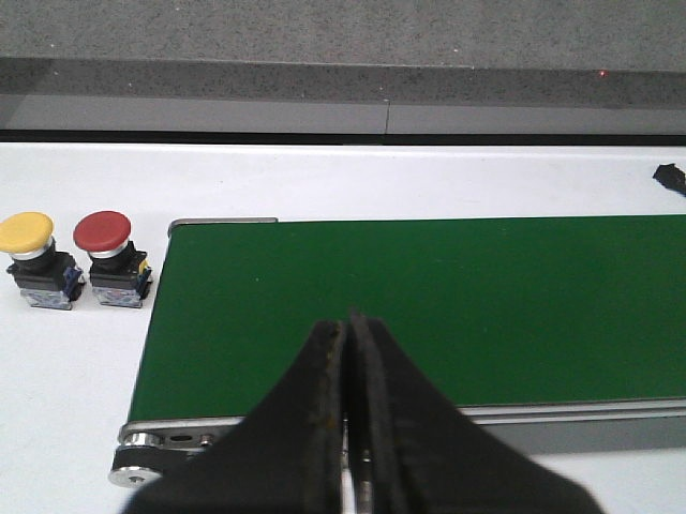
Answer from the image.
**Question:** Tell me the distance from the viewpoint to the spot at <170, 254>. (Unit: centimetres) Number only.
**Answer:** 37.0

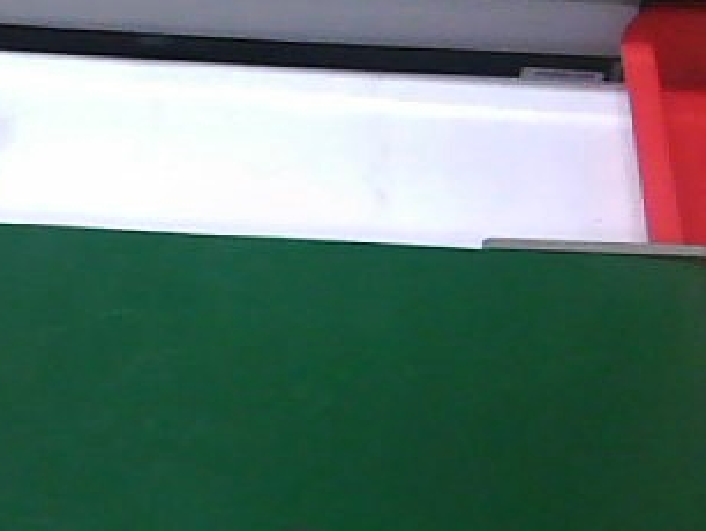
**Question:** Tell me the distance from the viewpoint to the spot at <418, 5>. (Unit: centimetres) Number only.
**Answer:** 53.1

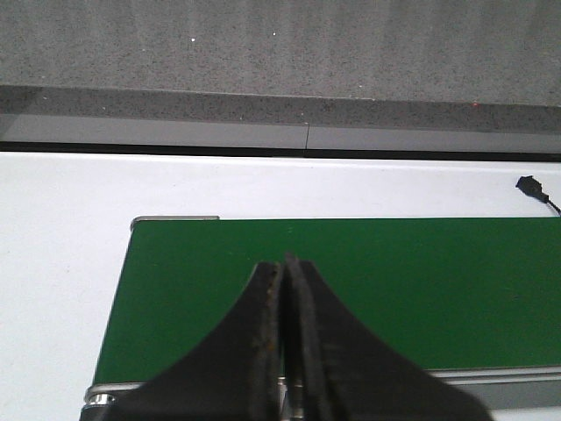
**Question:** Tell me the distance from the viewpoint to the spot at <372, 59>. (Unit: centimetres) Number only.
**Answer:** 62.2

